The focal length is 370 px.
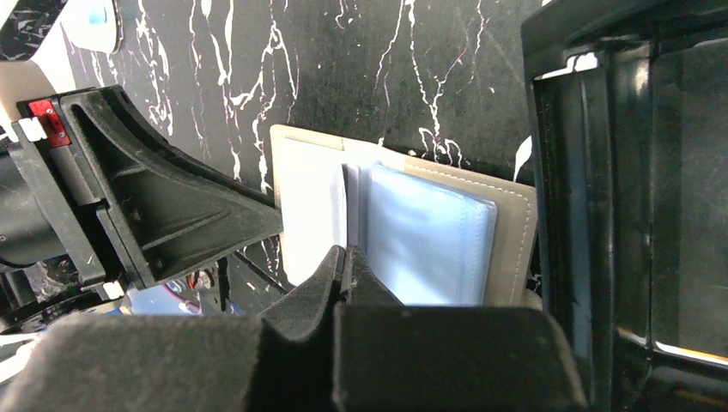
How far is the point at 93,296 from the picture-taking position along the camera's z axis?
0.308 metres

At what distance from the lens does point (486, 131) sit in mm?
142

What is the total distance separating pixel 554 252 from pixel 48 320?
1.208ft

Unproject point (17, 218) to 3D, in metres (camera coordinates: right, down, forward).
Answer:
(-0.160, 0.004, 0.170)

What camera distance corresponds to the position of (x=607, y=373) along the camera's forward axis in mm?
96

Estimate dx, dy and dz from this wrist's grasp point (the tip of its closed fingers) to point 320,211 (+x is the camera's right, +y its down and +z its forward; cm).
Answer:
(-1.7, -1.7, 5.8)

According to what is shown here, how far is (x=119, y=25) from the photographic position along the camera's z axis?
0.332 m

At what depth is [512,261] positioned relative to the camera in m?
0.145

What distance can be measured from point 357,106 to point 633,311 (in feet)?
0.446

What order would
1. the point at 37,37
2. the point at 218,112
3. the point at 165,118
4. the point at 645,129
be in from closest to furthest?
the point at 645,129
the point at 37,37
the point at 218,112
the point at 165,118

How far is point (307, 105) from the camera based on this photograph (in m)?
0.202

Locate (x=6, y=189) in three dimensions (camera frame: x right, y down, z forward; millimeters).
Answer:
(-163, -9, 167)

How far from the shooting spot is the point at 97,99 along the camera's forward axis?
169mm

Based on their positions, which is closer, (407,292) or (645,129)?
(645,129)

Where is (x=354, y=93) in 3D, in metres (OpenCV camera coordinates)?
(-0.005, -0.056, 0.178)

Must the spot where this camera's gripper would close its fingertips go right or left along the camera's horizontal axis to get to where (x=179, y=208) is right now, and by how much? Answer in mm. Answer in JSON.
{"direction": "left", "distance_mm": 92}

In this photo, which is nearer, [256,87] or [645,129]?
[645,129]

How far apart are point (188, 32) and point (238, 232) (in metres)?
0.154

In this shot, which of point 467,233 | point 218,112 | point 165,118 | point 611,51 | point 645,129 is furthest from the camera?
point 165,118

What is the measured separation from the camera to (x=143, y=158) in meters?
0.178

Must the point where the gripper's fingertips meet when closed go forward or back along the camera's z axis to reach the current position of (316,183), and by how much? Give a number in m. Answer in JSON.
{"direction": "forward", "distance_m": 0.055}

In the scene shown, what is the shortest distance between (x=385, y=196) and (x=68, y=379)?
0.151 metres

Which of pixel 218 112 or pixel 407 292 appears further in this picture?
pixel 218 112

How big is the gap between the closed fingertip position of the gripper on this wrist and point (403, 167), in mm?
50

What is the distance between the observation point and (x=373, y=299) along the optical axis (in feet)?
0.291

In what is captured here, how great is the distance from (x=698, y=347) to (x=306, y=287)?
0.124m

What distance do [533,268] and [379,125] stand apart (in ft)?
0.298
